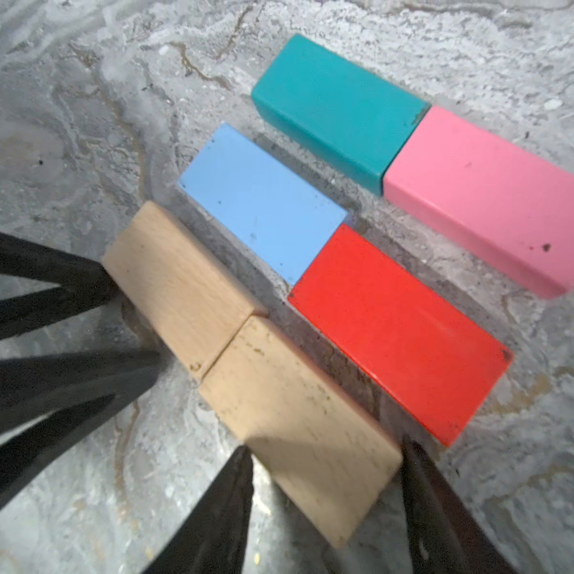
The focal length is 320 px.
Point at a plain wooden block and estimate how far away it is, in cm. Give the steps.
Position in the image: (325, 451)
Endpoints: (225, 350), (373, 503)
Size in pixels = √((373 - 225)² + (503 - 350)²) = 213 px
Actual size ≈ 6.4 cm
Depth = focal length × actual size / size in pixels = 320 × 6.4 / 213 = 9.6 cm
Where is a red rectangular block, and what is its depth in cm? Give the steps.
Position in the image: (434, 359)
Endpoints: (309, 267), (482, 401)
Size in pixels = √((482 - 309)² + (401 - 267)²) = 219 px
Actual size ≈ 5.9 cm
Depth = focal length × actual size / size in pixels = 320 × 5.9 / 219 = 8.6 cm
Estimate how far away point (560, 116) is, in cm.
10.7
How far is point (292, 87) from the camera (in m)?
0.111
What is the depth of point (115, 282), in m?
0.125
